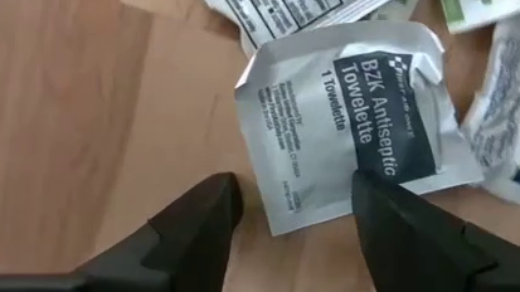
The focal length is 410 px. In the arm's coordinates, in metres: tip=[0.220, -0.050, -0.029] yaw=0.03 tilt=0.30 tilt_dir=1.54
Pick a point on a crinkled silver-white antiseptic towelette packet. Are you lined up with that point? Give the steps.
Crinkled silver-white antiseptic towelette packet: pixel (353, 118)
Going straight down, the gripper lands at: (297, 192)
Error right in the image ≈ 0.010 m
Error up in the image ≈ 0.022 m
Image right, in the arm's axes = (cos(yaw), sin(yaw)) = (cos(0.03), sin(0.03)) = (1.000, 0.030)
Image up, in the arm's axes = (-sin(yaw), cos(yaw)) = (-0.030, 1.000)
Move = error right × image right + error up × image up = 0.010 × (1.000, 0.030) + 0.022 × (-0.030, 1.000) = (0.009, 0.022) m
Target = tip + move = (0.220, -0.050) + (0.009, 0.022) = (0.229, -0.028) m
Length of the move = √(0.009² + 0.022²) = 0.024 m
Lined up (within 0.02 m)? 0.024 ≥ 0.02, so no
